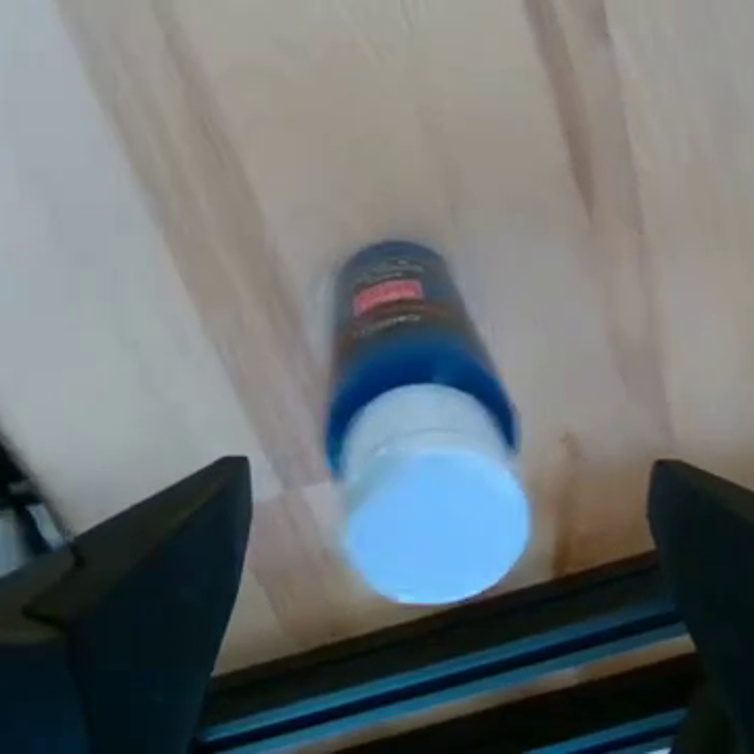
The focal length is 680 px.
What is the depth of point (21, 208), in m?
0.167
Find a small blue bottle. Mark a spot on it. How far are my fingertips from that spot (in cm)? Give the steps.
Where the fingertips would meet: at (461, 487), depth ≈ 10.9 cm
Small blue bottle: at (417, 422), depth ≈ 9.7 cm
Ahead = object depth - fingertip depth = 9.7 - 10.9 = -1.2 cm
Right of the fingertips ≈ -0.7 cm
Down from the fingertips ≈ -1.1 cm
Distance = √(ahead² + right² + down²) = √((-1.2)² + (-0.7)² + (-1.1)²) = 1.8 cm
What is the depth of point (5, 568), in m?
0.196
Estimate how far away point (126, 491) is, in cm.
20.5
